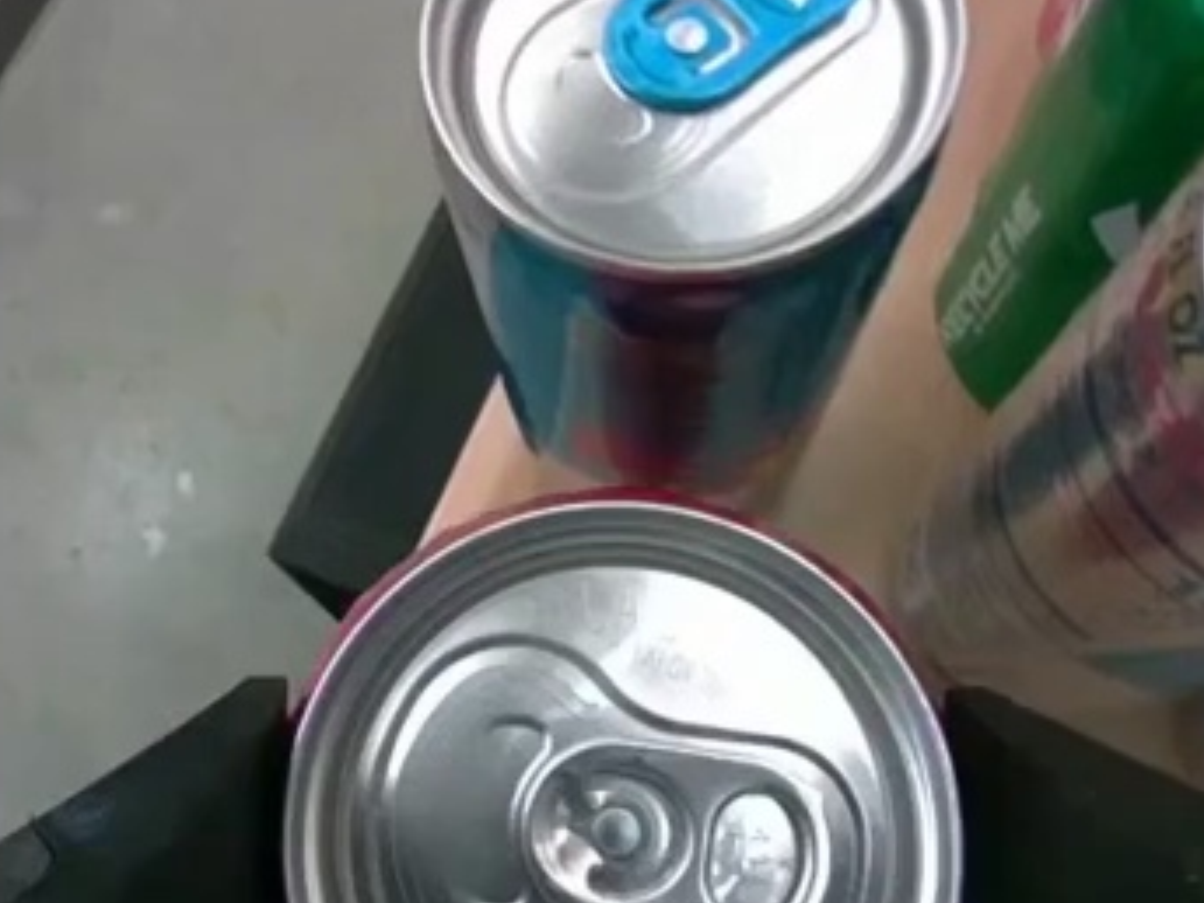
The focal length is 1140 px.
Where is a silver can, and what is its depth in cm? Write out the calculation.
Location: (621, 838)
Edges: (288, 820), (956, 829)
Size in pixels = sqrt((956 - 288)^2 + (829 - 820)^2) = 668 px
True size: about 4.9 cm
Distance from the camera = focal length * true size / size in pixels = 1140 * 4.9 / 668 = 8.4 cm
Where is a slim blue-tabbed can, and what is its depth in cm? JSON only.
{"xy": [691, 47], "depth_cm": 10.2}
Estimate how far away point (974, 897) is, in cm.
9.3
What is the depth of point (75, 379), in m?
1.346
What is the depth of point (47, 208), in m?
1.410
